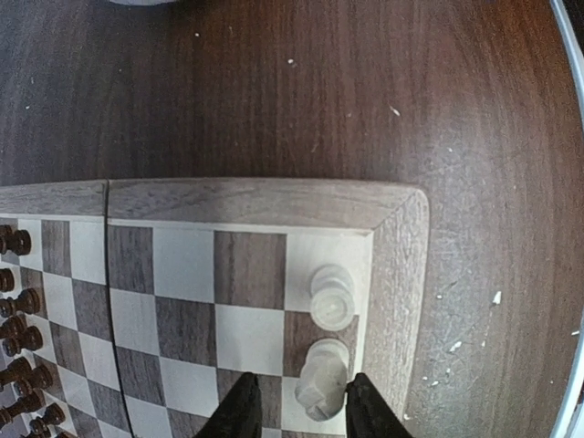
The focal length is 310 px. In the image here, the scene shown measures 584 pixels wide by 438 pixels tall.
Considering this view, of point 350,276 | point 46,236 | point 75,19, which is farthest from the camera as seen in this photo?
point 75,19

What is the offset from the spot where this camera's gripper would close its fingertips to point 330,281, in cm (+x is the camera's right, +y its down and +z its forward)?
(0.9, -3.4, 1.2)

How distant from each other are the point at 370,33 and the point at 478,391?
199mm

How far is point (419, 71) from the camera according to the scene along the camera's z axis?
132 millimetres

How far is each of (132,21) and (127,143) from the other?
0.089 meters

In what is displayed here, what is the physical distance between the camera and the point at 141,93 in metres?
0.151

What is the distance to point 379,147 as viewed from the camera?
0.447ft

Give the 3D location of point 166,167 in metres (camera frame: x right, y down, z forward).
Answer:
(-0.071, -0.032, 0.150)

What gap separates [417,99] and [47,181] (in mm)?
237

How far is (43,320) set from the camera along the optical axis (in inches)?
5.48

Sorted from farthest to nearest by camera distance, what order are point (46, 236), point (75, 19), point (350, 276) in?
point (75, 19)
point (46, 236)
point (350, 276)

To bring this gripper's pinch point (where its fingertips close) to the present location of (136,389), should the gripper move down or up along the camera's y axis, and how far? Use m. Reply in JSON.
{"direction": "down", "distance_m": 0.032}

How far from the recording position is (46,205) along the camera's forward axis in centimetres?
13.4

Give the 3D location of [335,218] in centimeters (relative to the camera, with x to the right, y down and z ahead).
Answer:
(1.3, -0.3, 11.5)

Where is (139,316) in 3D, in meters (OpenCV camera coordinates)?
(-0.076, 0.042, 0.128)

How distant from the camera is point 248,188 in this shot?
0.389 ft

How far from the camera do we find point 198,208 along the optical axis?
121 mm

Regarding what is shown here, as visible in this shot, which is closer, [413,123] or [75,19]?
[413,123]

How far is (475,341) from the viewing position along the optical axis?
13.3cm

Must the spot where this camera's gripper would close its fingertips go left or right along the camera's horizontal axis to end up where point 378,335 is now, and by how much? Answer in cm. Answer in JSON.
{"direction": "right", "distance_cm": 3.0}

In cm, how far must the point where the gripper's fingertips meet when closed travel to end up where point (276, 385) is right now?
3.4

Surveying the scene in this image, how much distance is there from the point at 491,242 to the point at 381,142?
73 millimetres

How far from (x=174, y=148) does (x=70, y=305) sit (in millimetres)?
106

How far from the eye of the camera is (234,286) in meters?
0.121

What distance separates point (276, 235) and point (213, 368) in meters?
0.067

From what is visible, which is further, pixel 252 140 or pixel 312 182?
pixel 252 140
